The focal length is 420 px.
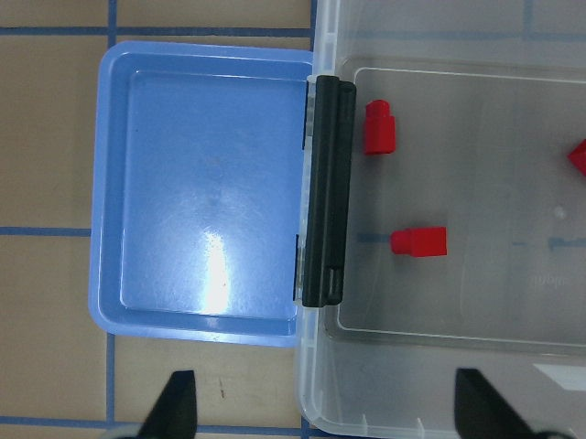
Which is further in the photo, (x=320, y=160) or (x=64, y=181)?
(x=64, y=181)

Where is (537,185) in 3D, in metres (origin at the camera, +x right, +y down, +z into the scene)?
(0.279, -0.039, 0.489)

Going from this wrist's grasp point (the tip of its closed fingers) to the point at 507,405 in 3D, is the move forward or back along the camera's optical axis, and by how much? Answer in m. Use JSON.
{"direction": "back", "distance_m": 0.042}

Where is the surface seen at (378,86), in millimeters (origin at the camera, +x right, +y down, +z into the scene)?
(94, -153, 489)

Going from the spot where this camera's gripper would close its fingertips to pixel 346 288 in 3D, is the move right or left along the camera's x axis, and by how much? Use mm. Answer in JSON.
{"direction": "right", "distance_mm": 47}

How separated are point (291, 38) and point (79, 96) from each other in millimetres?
261

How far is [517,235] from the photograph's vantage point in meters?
0.492

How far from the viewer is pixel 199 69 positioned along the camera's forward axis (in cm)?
49.0

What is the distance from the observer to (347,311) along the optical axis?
50.0 cm

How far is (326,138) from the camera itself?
1.079 ft

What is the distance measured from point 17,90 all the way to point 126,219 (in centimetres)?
20.4

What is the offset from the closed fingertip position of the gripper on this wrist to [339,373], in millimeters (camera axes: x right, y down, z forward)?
(31, 98, 267)

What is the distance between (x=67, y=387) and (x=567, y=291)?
23.97 inches

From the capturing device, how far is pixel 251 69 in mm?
483

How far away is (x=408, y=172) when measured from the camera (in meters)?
0.492

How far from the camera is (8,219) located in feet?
1.675

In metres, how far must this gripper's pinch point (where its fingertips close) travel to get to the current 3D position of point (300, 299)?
0.181

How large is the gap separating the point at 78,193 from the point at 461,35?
47.6 centimetres

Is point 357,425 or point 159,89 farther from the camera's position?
point 159,89

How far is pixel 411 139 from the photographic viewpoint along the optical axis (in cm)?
49.1

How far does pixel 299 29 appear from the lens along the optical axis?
0.495m

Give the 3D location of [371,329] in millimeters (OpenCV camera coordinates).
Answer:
(88, 131, 501)

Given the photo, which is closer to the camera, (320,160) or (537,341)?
(320,160)

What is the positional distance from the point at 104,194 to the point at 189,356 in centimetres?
21.5

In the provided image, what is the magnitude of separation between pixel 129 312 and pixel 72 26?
347 mm
